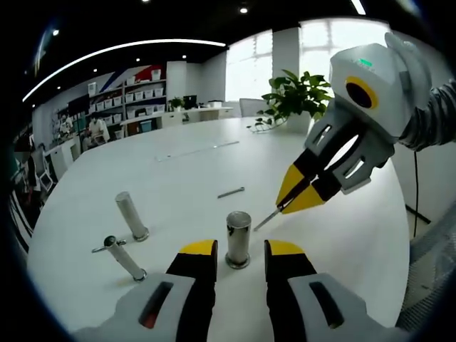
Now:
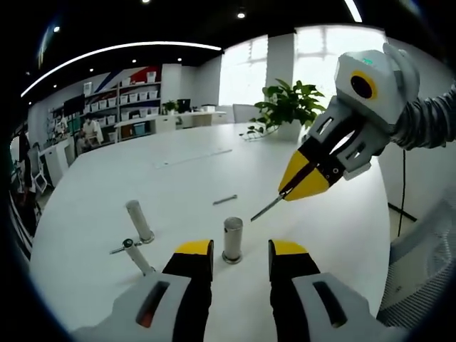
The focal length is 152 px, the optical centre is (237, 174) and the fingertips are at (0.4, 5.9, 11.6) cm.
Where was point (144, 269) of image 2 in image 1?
[132, 271]
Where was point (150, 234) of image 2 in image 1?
[144, 231]
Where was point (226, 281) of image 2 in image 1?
[231, 286]
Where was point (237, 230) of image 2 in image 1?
[244, 229]
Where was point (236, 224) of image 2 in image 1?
[242, 221]
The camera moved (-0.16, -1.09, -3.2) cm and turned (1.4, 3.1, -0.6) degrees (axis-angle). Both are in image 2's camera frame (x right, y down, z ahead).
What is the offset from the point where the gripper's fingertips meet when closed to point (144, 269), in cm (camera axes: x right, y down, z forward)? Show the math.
Match in image 1: (132, 271)
Lens distortion: too large to triangulate
Depth by eye ≈ 12.1 cm
Right of the camera ≈ -10.6 cm
Down from the camera ≈ 10.7 cm
From the fingertips = (right, down, depth) - fingertips = (-10.6, 10.7, 12.1) - (0.4, 5.9, 11.6) = (-11.0, 4.8, 0.5) cm
Between the fingers? no
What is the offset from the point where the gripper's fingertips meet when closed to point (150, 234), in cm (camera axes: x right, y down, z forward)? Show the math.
Match in image 1: (144, 231)
Lens distortion: too large to triangulate
Depth by eye ≈ 18.3 cm
Right of the camera ≈ -12.8 cm
Down from the camera ≈ 8.8 cm
From the fingertips = (right, down, depth) - fingertips = (-12.8, 8.8, 18.3) - (0.4, 5.9, 11.6) = (-13.2, 2.9, 6.7) cm
Between the fingers? no
